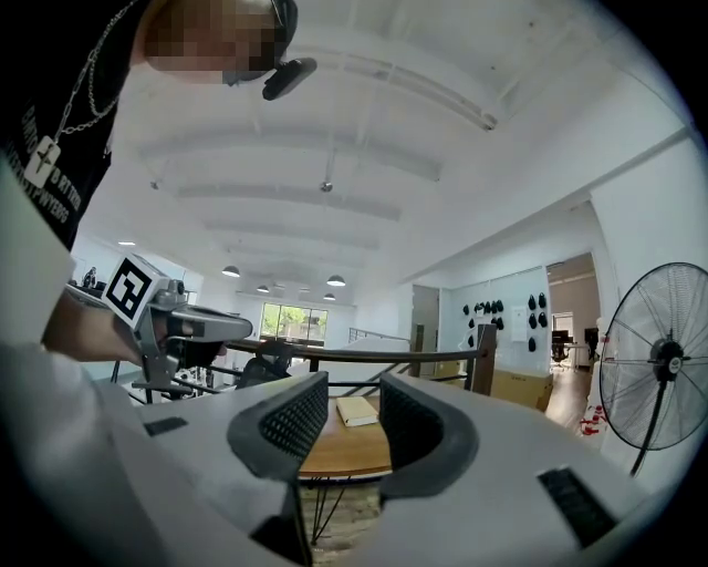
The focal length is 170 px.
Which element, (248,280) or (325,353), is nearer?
(325,353)

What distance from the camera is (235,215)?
3.601m

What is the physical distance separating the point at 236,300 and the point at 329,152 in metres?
5.740

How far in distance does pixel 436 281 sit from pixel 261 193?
4.676 m

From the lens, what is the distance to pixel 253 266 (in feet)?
18.578

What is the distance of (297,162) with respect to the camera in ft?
7.684

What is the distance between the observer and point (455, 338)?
3.879 m

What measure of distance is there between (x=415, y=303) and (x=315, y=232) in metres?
3.230

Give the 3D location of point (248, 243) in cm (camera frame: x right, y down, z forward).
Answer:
(-333.2, -146.5, 462.9)

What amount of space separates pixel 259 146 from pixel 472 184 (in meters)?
2.948

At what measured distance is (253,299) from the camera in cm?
550.4

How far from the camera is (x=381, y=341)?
8.920 ft

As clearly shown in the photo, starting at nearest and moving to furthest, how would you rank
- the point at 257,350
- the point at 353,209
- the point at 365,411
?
the point at 365,411, the point at 257,350, the point at 353,209

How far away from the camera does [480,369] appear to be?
134.3cm

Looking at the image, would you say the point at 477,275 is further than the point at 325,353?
Yes

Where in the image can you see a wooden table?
(332, 447)

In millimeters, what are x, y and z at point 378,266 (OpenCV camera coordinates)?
(693, -676, 4760)

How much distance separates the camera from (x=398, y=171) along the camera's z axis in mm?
2425
